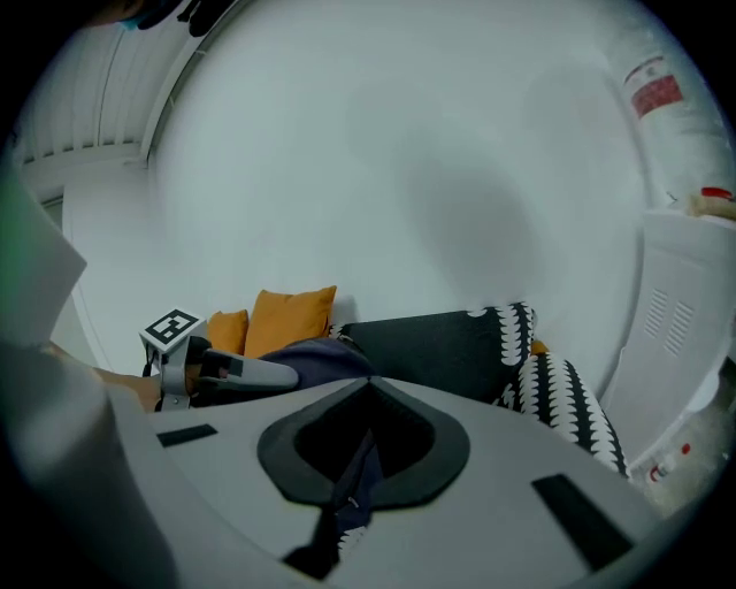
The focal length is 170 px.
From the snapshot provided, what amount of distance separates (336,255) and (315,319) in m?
0.185

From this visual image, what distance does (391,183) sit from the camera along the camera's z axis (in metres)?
0.367

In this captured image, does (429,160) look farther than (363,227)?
No

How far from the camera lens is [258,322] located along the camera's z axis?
20.81 inches

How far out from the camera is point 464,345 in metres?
0.365

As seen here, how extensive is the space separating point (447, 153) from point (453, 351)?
0.450 m

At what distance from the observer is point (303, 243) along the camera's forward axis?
50.7 cm

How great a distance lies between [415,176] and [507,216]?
22.3 cm

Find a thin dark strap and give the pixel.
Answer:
(354,467)

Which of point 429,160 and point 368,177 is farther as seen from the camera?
point 368,177

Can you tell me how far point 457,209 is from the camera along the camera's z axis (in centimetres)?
33.9

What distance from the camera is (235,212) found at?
0.575 metres

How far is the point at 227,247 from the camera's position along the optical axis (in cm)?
66.5

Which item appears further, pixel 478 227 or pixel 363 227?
pixel 363 227

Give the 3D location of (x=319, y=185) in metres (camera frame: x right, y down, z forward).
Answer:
(-0.139, -0.294, 0.427)

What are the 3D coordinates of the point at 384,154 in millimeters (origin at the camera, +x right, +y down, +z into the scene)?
(36, -324, 346)

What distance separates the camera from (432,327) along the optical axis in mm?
413

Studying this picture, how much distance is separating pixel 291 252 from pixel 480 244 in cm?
53.7
